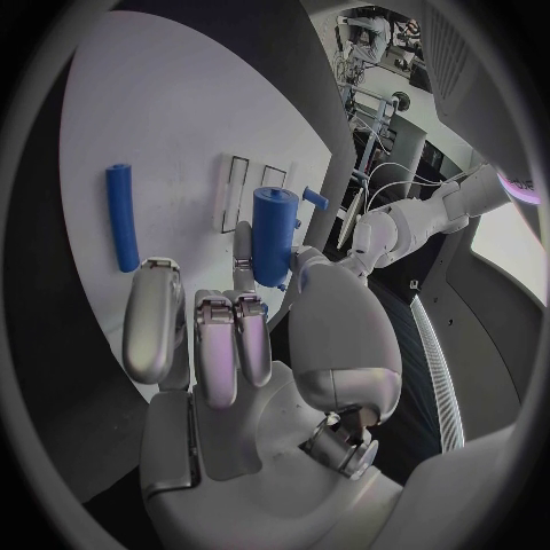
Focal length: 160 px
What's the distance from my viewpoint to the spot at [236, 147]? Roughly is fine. 0.11 m
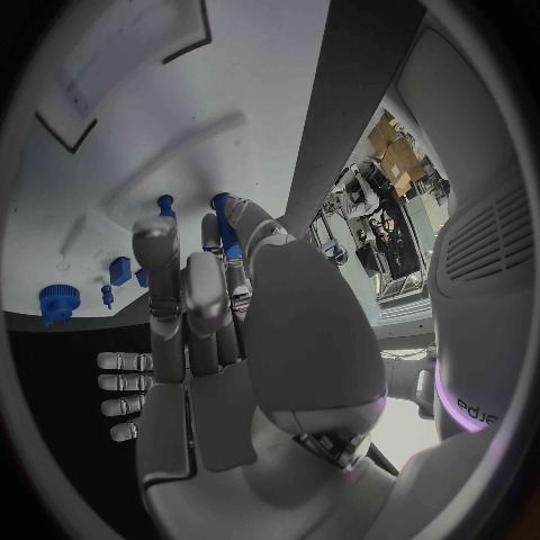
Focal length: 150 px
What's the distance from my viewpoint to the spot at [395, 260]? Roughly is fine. 2.04 m
